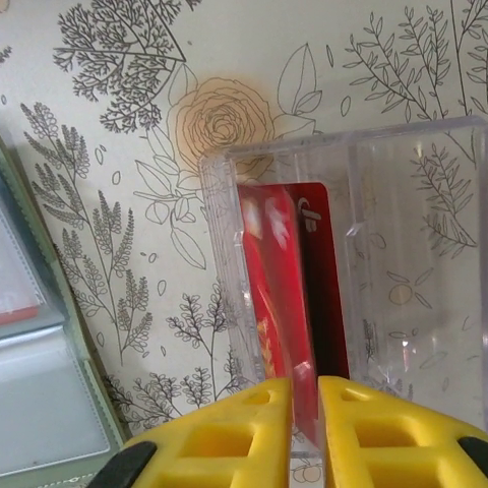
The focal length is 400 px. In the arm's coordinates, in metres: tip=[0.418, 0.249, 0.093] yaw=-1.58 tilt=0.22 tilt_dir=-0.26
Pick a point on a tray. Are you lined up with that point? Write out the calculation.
Tray: pixel (419, 275)
Where the gripper would land: (292, 288)
Offset right in the image ≈ 0.054 m
Offset up in the image ≈ 0.004 m
Image right, in the arm's axes = (cos(yaw), sin(yaw)) = (cos(-1.58), sin(-1.58)) = (-0.009, -1.000)
Image up, in the arm's axes = (-sin(yaw), cos(yaw)) = (1.000, -0.009)
Move = offset right × image right + offset up × image up = 0.054 × (-0.009, -1.000) + 0.004 × (1.000, -0.009) = (0.004, -0.054) m
Goal = tip + move = (0.418, 0.249) + (0.004, -0.054) = (0.422, 0.195) m
Length of the move = √(0.004² + (-0.054)²) = 0.054 m
Lined up (within 0.02 m)? 0.054 ≥ 0.02, so no
